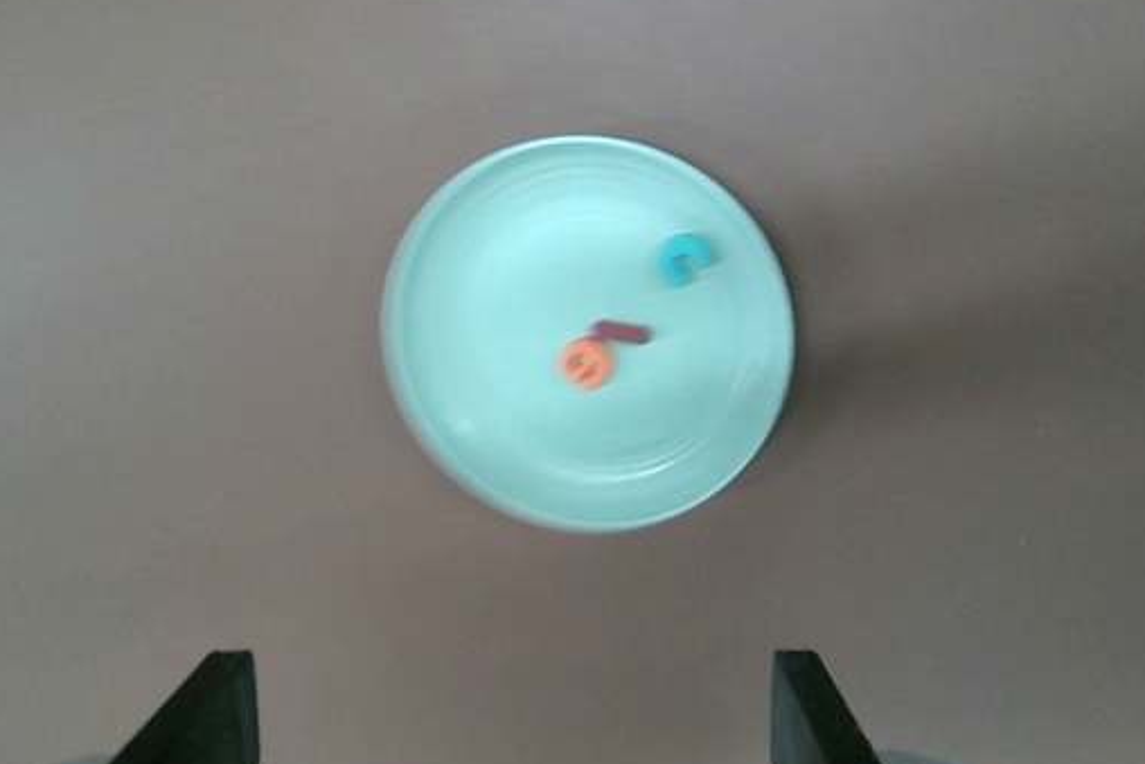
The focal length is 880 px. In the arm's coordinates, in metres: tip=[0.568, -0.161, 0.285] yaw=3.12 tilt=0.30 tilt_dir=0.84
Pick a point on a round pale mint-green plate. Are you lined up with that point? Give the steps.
Round pale mint-green plate: pixel (533, 249)
Going straight down, the gripper lands at: (665, 289)
Offset right in the image ≈ -0.066 m
Offset up in the image ≈ 0.019 m
Image right, in the arm's axes = (cos(yaw), sin(yaw)) = (cos(3.12), sin(3.12)) = (-1.000, 0.022)
Image up, in the arm's axes = (-sin(yaw), cos(yaw)) = (-0.022, -1.000)
Move = offset right × image right + offset up × image up = -0.066 × (-1.000, 0.022) + 0.019 × (-0.022, -1.000) = (0.066, -0.020) m
Target = tip + move = (0.568, -0.161) + (0.066, -0.020) = (0.634, -0.181) m
Length of the move = √(0.066² + (-0.020)²) = 0.069 m
Lined up (within 0.02 m)? 0.069 ≥ 0.02, so no
